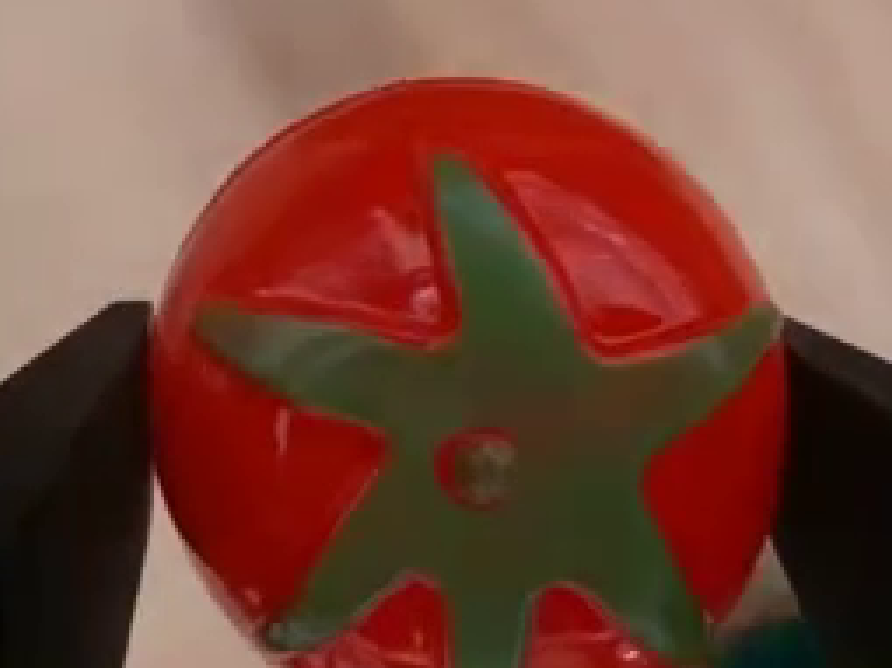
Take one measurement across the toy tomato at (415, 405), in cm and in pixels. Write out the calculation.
Real span ≈ 4.9 cm
Endpoints: (155, 405), (785, 405)
Apparent span = 785 - 155 = 630 px
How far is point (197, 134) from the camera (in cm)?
22.9
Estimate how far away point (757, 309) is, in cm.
8.5
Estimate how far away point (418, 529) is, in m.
0.082
